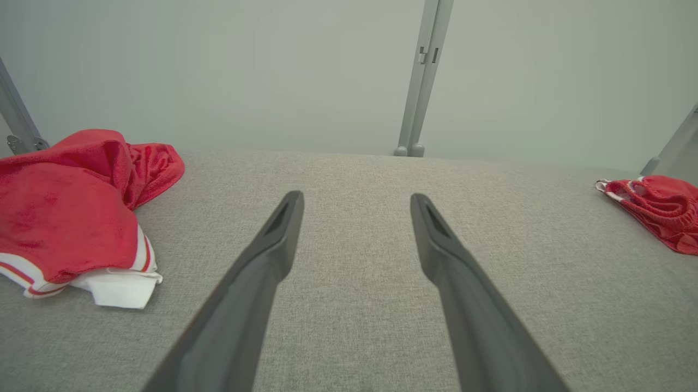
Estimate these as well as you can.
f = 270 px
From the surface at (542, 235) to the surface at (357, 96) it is 20.0 inches.
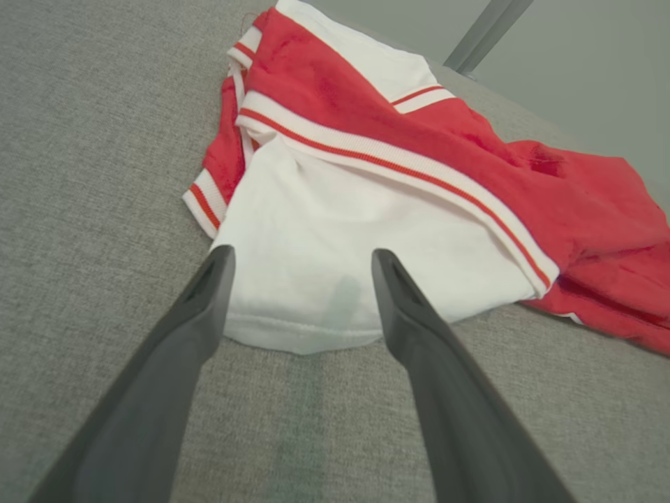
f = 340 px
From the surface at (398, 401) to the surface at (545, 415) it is 3.0 inches.
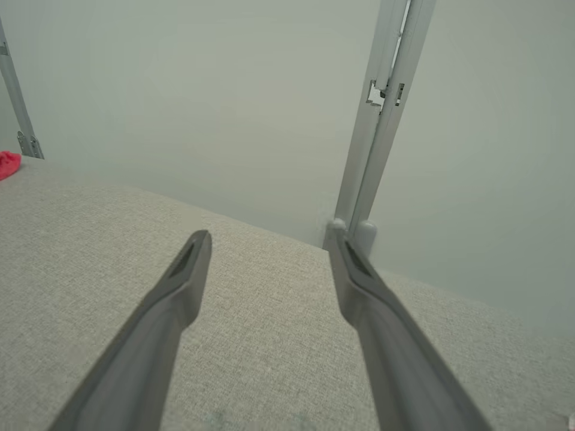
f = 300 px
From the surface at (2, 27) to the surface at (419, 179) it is 42.3 inches.
